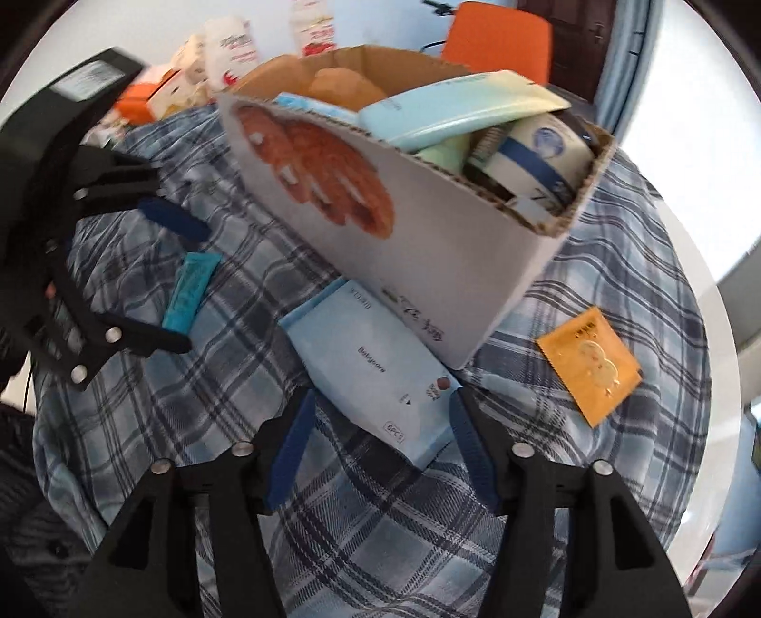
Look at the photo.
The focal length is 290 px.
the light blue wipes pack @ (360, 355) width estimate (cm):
5
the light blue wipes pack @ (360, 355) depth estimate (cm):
12
